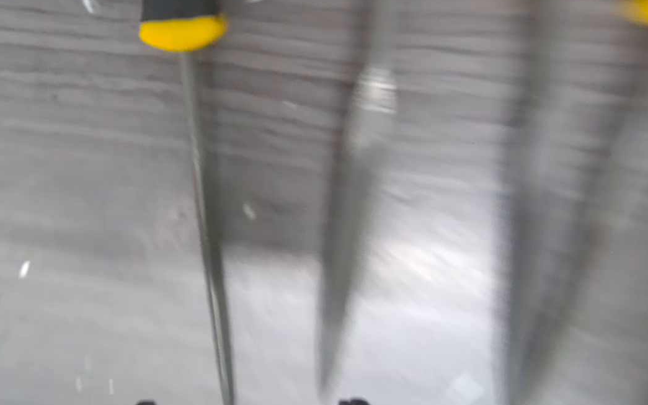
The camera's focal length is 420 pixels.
I need to know which is nearer the camera, the spot at pixel <480, 96> or the spot at pixel <137, 355>. Reply in plain English.
It looks like the spot at pixel <480, 96> is nearer.

i need the depth for the spot at pixel <400, 368>
Answer in centimeters. Reply in plain English.
12.7 cm, roughly.

how far away is the spot at pixel <53, 175> from the camera in this shot
Answer in centimeters. Reply in plain English.
Roughly 9.5 cm.

Checking: how far is the spot at pixel <400, 368> from the spot at pixel <53, 175>? Answer in centimeters. Reply in plain English.
10.8 cm

The spot at pixel <369, 226> is less than 5.9 cm from camera, true?
No

